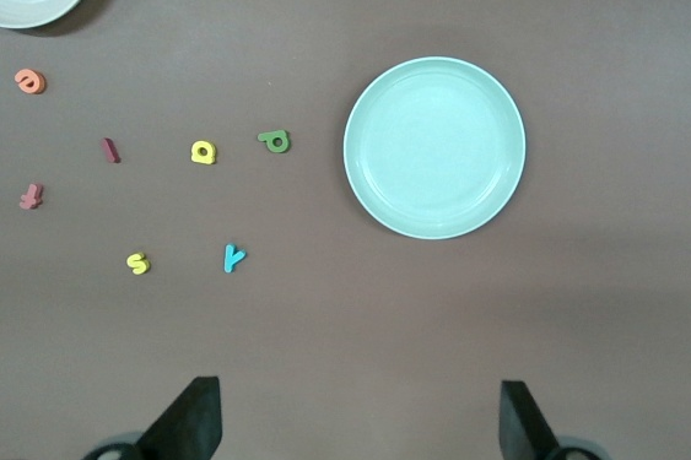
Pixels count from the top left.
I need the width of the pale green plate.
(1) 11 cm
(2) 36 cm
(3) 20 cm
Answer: (3)
